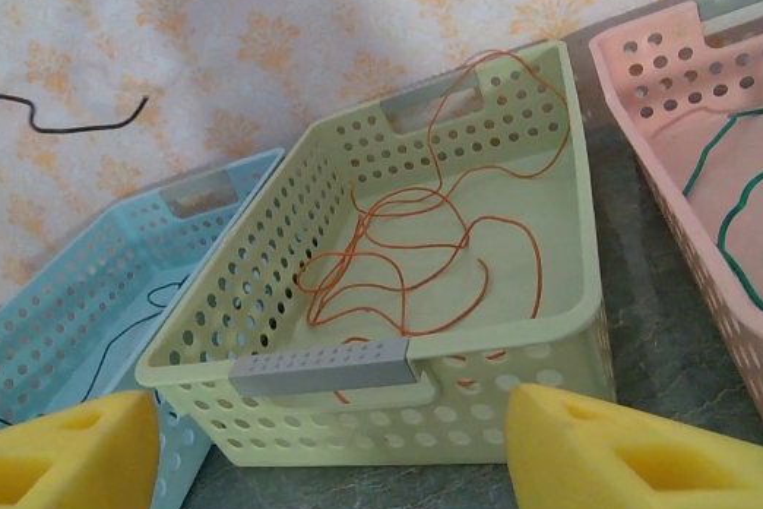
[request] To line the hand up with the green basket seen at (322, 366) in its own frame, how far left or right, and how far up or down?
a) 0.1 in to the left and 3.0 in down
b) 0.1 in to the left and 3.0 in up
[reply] a) 0.1 in to the left and 3.0 in down
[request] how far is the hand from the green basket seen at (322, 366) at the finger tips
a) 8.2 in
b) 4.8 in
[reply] b) 4.8 in
